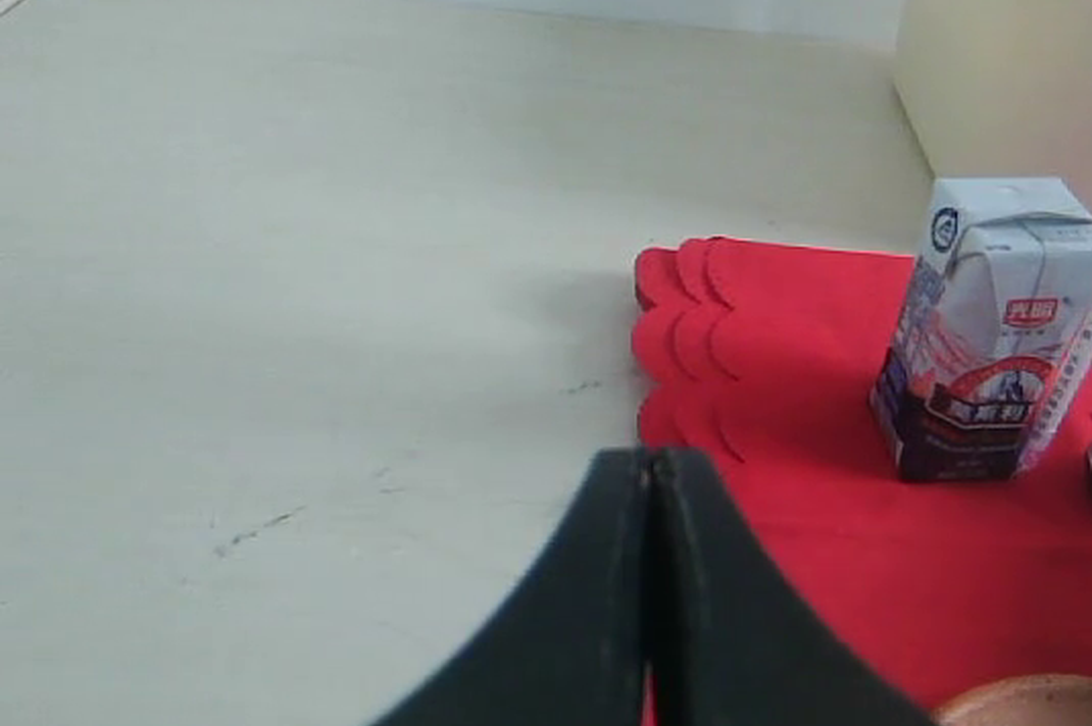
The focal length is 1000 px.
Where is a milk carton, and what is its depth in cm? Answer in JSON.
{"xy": [1017, 288], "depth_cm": 29.6}
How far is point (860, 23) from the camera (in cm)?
67.6
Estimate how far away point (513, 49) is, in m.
0.630
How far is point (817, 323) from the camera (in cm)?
41.5
